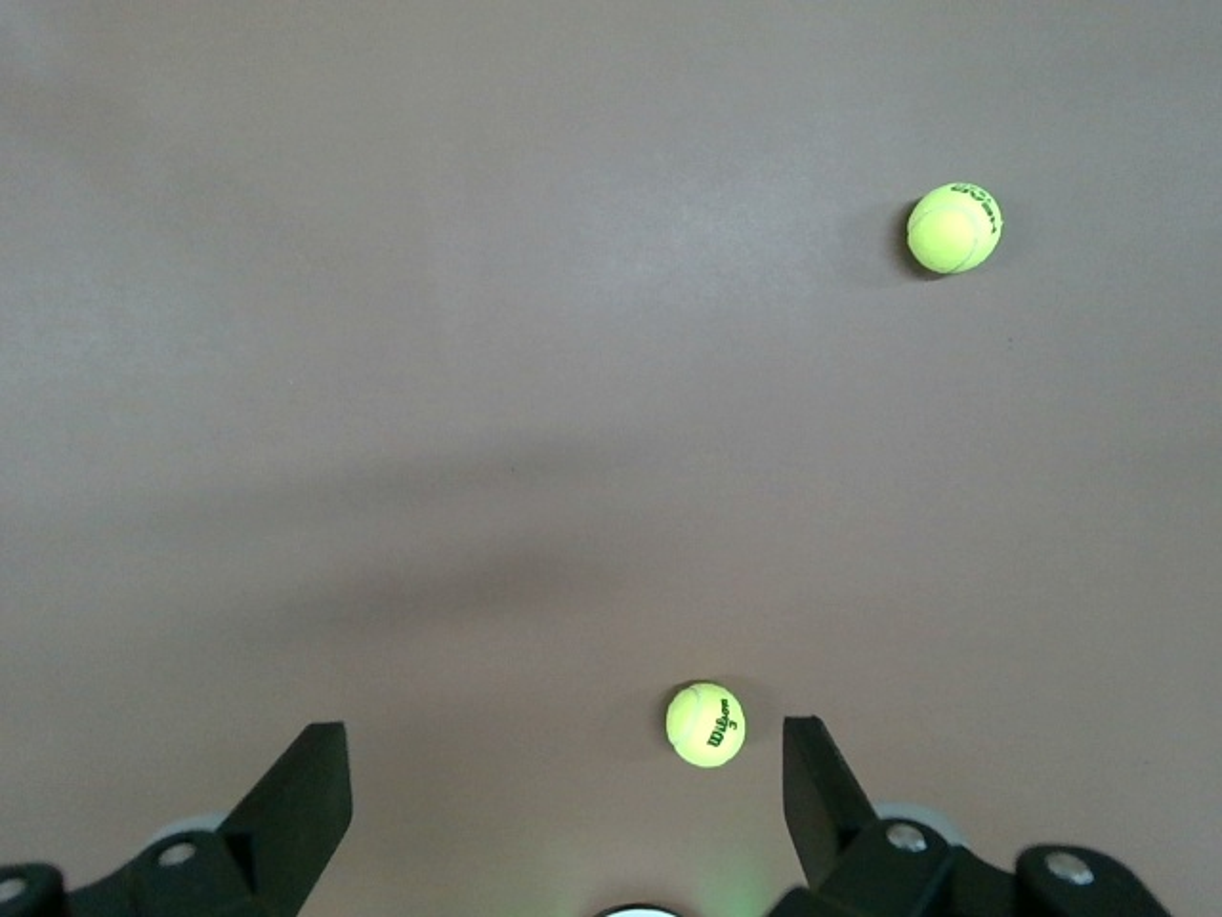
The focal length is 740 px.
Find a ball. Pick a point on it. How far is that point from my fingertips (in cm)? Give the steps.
Where the fingertips would meet: pixel (566, 730), depth ≈ 16.4 cm
Ball: pixel (957, 218), depth ≈ 54.7 cm
Ahead = object depth - fingertip depth = 54.7 - 16.4 = 38.3 cm
Right of the fingertips ≈ 26.6 cm
Down from the fingertips ≈ -24.1 cm
Distance = √(ahead² + right² + down²) = √(38.3² + 26.6² + (-24.1)²) = 52.5 cm
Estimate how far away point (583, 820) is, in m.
0.697
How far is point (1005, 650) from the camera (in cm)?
67.1
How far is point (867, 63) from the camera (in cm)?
57.9
